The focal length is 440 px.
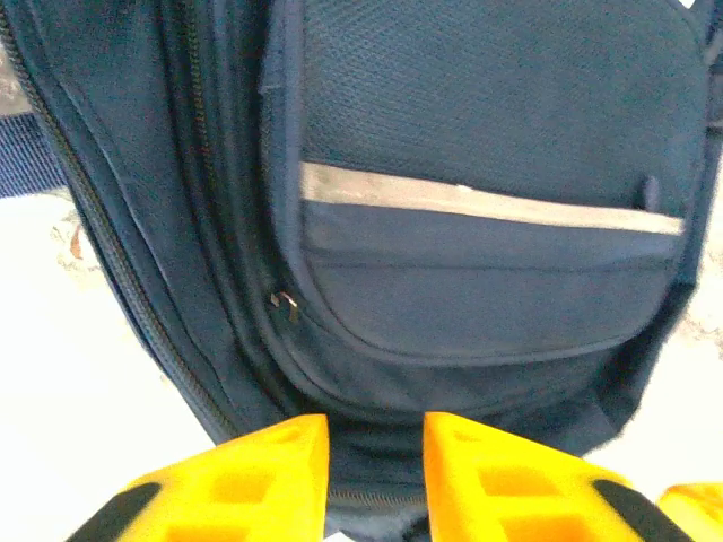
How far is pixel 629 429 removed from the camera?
384mm

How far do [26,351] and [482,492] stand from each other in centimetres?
16.4

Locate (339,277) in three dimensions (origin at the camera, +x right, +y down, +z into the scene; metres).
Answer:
(-0.008, 0.001, 0.121)

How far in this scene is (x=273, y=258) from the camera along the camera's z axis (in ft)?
0.387

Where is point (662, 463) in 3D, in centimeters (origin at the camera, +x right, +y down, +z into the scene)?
(28.7, 18.7, 42.6)

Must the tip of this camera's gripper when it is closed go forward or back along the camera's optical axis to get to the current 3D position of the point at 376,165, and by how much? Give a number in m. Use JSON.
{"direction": "forward", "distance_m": 0.028}

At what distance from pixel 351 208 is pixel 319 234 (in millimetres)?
12

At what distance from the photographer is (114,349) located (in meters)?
0.168

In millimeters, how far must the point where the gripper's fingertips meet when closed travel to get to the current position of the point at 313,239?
51

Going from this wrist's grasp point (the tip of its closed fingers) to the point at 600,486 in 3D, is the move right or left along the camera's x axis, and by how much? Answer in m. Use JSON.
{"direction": "right", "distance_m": 0.031}

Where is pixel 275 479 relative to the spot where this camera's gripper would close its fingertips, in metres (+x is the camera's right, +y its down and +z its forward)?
(-0.015, -0.004, -0.027)

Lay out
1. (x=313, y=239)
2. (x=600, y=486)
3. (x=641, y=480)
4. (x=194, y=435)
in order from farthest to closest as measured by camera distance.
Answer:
1. (x=641, y=480)
2. (x=194, y=435)
3. (x=313, y=239)
4. (x=600, y=486)

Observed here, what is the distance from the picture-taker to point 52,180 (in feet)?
0.479

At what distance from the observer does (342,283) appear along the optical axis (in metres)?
0.122

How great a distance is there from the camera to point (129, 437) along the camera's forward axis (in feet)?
0.570

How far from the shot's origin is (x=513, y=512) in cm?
5.7

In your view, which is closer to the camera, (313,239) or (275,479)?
(275,479)

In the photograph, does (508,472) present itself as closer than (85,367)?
Yes

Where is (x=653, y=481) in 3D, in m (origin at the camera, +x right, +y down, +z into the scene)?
(0.275, 0.201, 0.420)

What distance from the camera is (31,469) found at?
15.8cm

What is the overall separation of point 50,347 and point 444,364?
140mm

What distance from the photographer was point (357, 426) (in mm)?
151

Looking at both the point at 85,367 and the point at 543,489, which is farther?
the point at 85,367

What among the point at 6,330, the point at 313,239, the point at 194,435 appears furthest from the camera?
the point at 194,435

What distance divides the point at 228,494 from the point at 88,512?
0.462 feet

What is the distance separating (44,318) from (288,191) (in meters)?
0.110

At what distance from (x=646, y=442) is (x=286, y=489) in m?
0.453
